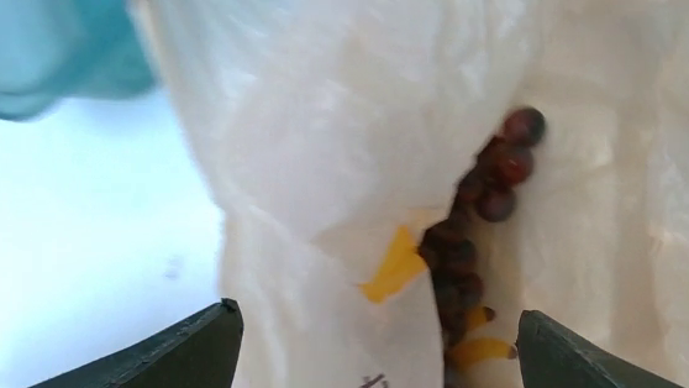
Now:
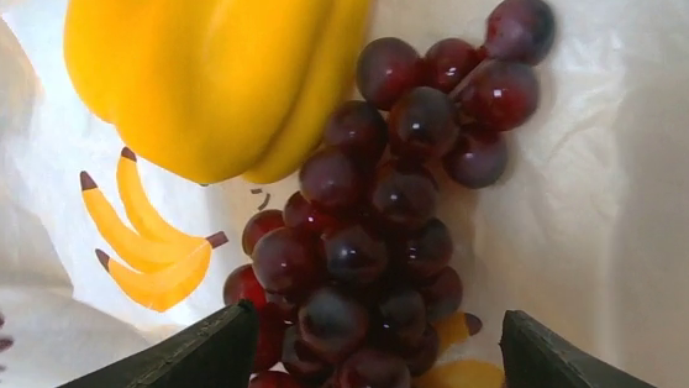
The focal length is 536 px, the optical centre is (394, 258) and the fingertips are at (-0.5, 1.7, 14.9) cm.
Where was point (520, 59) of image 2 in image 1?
[522, 143]
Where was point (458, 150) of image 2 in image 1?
[485, 197]
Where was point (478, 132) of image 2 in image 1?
[496, 188]
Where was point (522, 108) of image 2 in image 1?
[522, 172]
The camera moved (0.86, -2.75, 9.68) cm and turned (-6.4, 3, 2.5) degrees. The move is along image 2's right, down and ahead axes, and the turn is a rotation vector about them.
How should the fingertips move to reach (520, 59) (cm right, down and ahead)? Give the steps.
Same point in image 1: (522, 143)
Lens distortion: small
With the camera's turn undone = (522, 143) rotated by (6.4, -3, -2.5) degrees = (490, 75)
Parallax in x = 490 - 520 = -30 px
Pixels from centre = 490 - 394 = 96 px
Depth = (focal length × move right - pixels from centre × move ahead) / parallax = (536 × 0.86 - 96 × 9.68) / (-30) = (460.96 - 929.28) / (-30) = -468.32 / (-30) = 15.6 cm
Right of the camera = (x - centre x) × depth / focal length = (520 - 394) × 15.6 / 536 = 3.7 cm
Down from the camera = (y - centre y) × depth / focal length = (59 - 258) × 15.6 / 536 = -5.8 cm
Offset = (right, down, depth) - fingertips = (3.7, -5.8, 15.6) - (-0.5, 1.7, 14.9) = (4.2, -7.5, 0.7) cm
Between the fingers? no
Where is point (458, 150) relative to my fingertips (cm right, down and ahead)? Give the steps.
Same point in image 1: (485, 197)
Lens distortion: small
With the camera's turn undone = (485, 197) rotated by (6.4, -3, -2.5) degrees = (454, 133)
Parallax in y = 133 - 150 = -17 px
Pixels from centre = 133 - 258 = -125 px
Depth = (focal length × move down - pixels from centre × move ahead) / parallax = (536 × (-2.75) - (-125) × 9.68) / (-17) = (-1474 - (-1210)) / (-17) = -264 / (-17) = 15.5 cm
Right of the camera = (x - centre x) × depth / focal length = (458 - 394) × 15.5 / 536 = 1.9 cm
Down from the camera = (y - centre y) × depth / focal length = (150 - 258) × 15.5 / 536 = -3.1 cm
Offset = (right, down, depth) - fingertips = (1.9, -3.1, 15.5) - (-0.5, 1.7, 14.9) = (2.4, -4.8, 0.6) cm
Between the fingers? no
